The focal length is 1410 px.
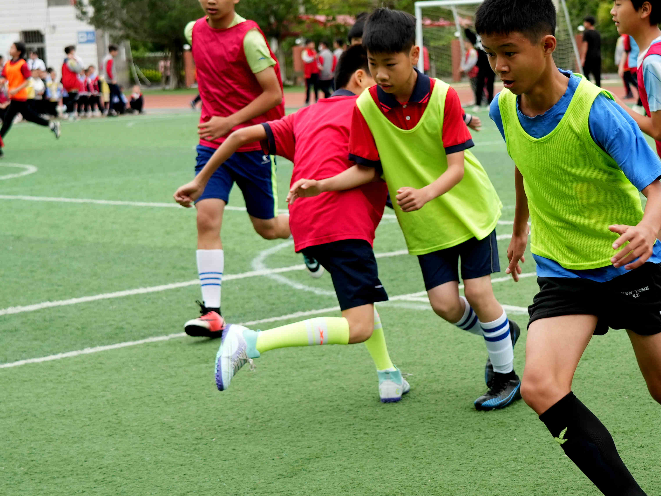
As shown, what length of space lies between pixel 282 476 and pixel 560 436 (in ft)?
4.87

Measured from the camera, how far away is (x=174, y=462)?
5.78 metres

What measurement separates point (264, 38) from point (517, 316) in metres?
2.17

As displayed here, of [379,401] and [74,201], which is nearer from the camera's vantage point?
[379,401]

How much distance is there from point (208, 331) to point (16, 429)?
1.97m

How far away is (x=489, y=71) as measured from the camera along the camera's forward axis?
3046 cm

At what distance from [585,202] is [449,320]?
1.98m

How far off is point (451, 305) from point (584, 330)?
74.1 inches

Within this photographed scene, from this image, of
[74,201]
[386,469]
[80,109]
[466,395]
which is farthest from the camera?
[80,109]

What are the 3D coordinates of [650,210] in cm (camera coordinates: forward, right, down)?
(415, 96, -11)

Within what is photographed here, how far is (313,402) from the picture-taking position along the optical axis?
667 cm

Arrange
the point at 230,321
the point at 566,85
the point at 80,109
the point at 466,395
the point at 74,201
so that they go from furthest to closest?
the point at 80,109, the point at 74,201, the point at 230,321, the point at 466,395, the point at 566,85

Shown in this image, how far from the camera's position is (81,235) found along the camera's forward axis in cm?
1342

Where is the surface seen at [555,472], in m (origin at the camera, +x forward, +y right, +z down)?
(5.28, 0.85, 0.85)

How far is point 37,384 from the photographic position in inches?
288

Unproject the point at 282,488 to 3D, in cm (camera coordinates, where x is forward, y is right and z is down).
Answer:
(533, -18, 90)

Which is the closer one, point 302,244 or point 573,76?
point 573,76

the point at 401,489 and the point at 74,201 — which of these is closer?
the point at 401,489

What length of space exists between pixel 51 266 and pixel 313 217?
5533 millimetres

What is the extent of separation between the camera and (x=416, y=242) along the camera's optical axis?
20.4 ft

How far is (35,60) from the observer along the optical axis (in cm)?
3624

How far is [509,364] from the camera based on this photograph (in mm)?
6345

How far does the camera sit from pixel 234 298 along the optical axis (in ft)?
31.0
